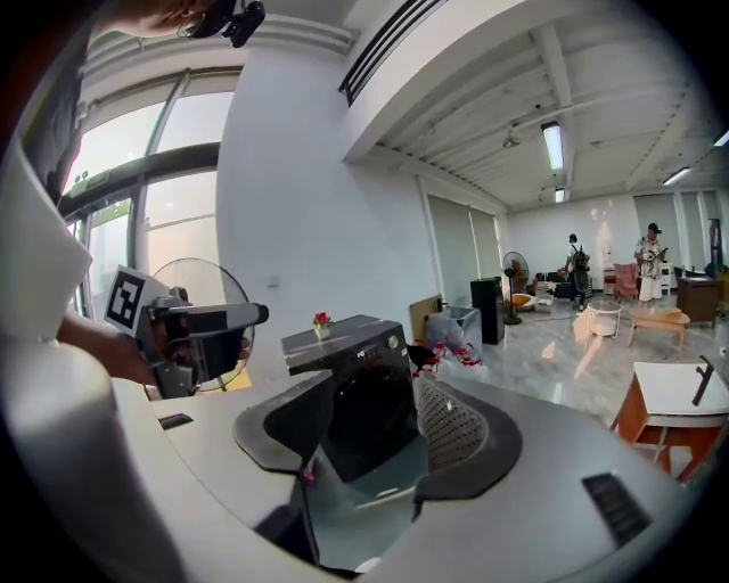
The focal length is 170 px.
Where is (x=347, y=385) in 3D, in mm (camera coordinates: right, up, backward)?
(-111, -441, -725)

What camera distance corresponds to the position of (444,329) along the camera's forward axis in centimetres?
190.2

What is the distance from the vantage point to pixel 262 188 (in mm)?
1167

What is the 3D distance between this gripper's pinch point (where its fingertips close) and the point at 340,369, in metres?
0.683

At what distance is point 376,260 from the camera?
1.775 m

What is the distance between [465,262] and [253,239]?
3.439 m

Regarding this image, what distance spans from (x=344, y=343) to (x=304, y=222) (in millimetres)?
1111

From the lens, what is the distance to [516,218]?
416.9 cm

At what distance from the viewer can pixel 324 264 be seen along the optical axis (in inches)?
57.86

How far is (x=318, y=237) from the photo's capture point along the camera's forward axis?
144.1cm

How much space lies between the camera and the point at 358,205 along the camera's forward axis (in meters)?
1.664

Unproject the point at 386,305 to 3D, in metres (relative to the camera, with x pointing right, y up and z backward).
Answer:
(0.156, -0.178, -1.838)

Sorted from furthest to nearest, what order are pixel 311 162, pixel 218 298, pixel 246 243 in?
pixel 311 162
pixel 246 243
pixel 218 298

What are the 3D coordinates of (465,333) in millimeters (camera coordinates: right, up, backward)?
(1029, -486, -1743)

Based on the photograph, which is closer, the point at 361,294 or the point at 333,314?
the point at 333,314

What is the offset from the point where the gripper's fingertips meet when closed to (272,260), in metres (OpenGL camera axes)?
(-0.776, 0.282, -1.131)

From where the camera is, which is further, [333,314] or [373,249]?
[373,249]

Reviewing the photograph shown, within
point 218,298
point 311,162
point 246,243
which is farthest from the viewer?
point 311,162

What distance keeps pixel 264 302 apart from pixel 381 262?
1.170m

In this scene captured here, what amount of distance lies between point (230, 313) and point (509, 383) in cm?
240.1

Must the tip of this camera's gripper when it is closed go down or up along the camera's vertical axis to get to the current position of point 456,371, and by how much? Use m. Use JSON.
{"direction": "down", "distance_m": 0.580}

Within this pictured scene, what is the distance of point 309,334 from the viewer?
3.441ft

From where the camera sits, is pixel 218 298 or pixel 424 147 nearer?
pixel 218 298

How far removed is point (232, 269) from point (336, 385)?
43.92 inches

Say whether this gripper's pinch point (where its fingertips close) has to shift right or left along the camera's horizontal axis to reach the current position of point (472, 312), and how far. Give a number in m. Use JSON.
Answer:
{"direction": "right", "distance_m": 1.191}

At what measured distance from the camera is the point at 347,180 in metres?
1.602

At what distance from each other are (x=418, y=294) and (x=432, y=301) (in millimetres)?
254
